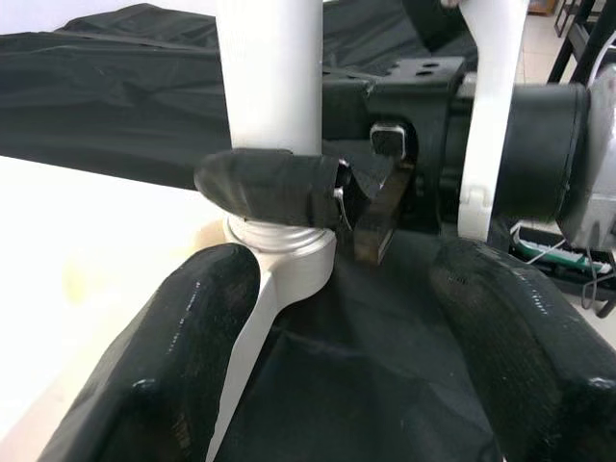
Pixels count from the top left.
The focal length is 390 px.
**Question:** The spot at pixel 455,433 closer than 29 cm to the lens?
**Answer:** yes

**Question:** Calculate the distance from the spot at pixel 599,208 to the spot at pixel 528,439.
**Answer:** roughly 7.1 cm

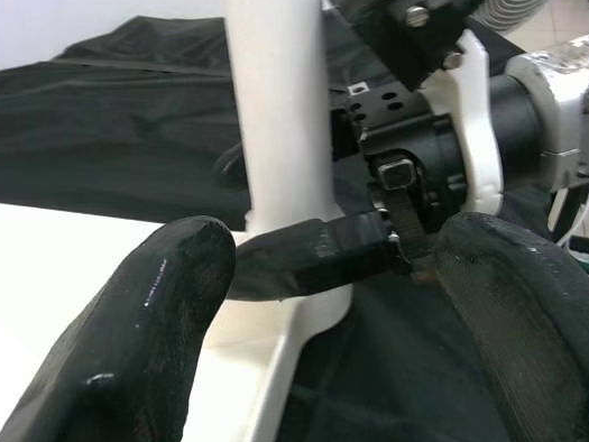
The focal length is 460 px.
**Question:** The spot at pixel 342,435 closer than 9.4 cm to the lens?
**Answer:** no

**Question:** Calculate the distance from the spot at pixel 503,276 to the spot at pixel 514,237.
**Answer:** roughly 0.8 cm

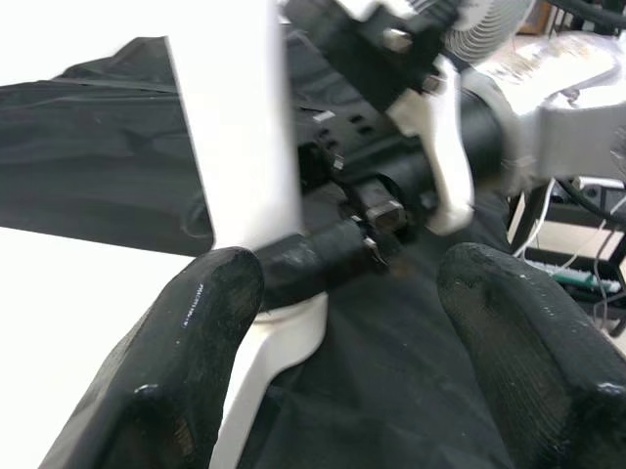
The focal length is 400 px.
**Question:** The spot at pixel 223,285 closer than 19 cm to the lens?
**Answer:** yes

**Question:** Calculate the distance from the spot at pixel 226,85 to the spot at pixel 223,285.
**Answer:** roughly 7.4 cm

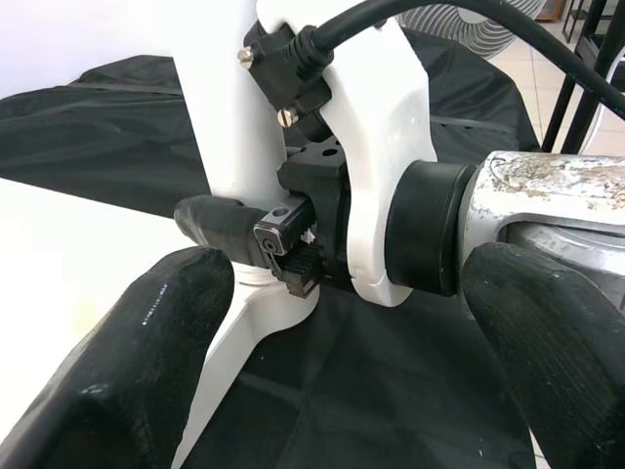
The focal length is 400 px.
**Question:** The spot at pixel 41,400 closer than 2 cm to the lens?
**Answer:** no

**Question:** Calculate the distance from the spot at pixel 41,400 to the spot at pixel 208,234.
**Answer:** roughly 11.3 cm

